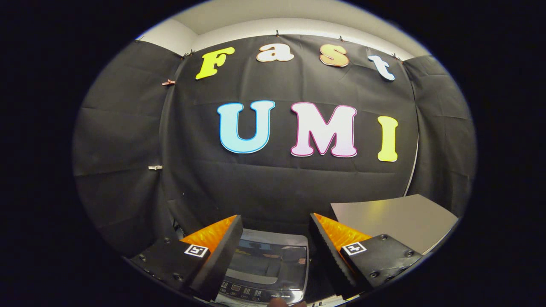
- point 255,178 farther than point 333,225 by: 24 in
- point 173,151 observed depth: 31 in
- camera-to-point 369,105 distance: 25 in
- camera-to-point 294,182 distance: 28 in
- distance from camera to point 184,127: 30 in
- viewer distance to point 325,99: 26 in
